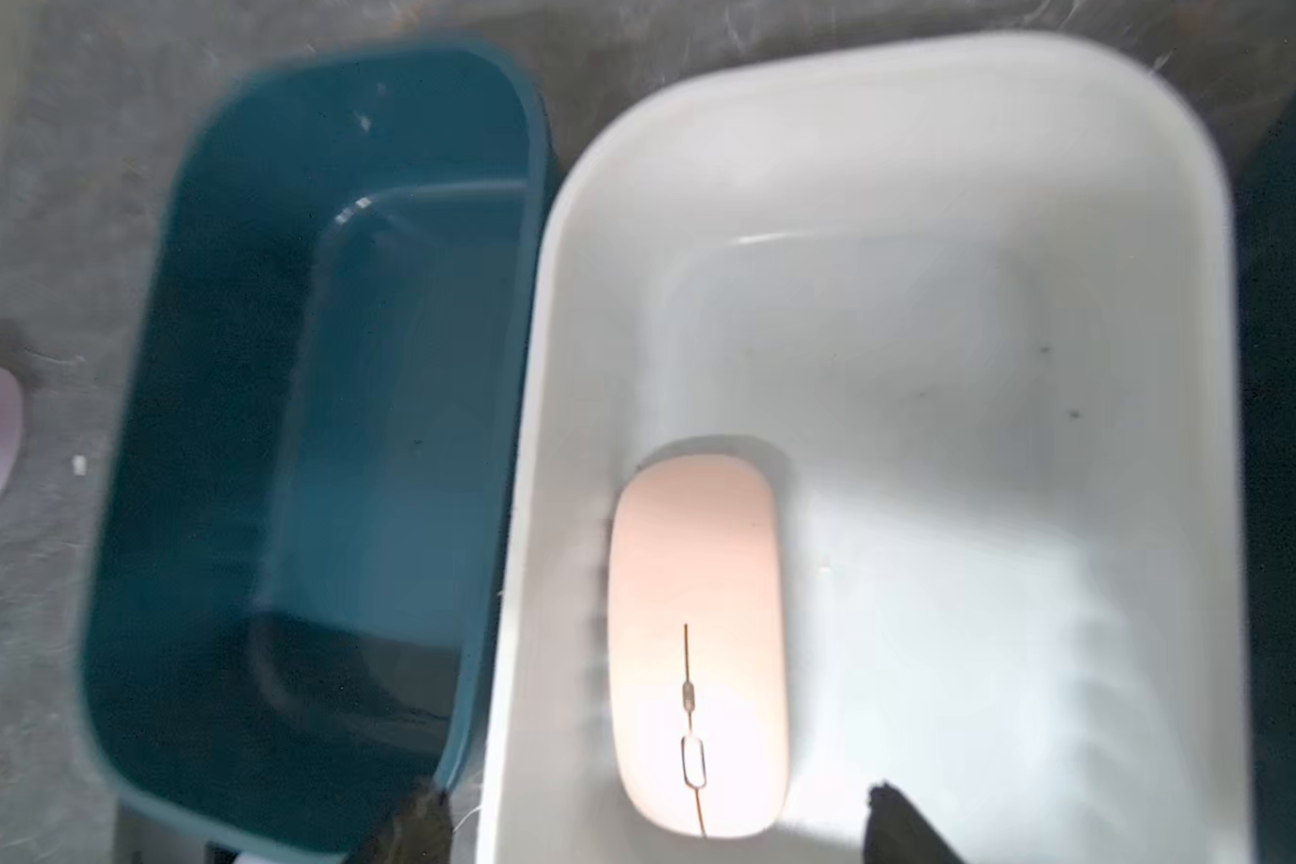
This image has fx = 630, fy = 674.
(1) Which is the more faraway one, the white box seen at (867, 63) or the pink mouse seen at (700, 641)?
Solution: Measured from the camera, the farther of the white box seen at (867, 63) and the pink mouse seen at (700, 641) is the pink mouse.
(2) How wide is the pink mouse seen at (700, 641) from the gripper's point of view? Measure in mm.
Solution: The estimated width of the pink mouse seen at (700, 641) is 53 mm.
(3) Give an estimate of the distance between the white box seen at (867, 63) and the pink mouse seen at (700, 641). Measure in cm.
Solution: A straight line from the white box seen at (867, 63) to the pink mouse seen at (700, 641) would be 14.7 cm long.
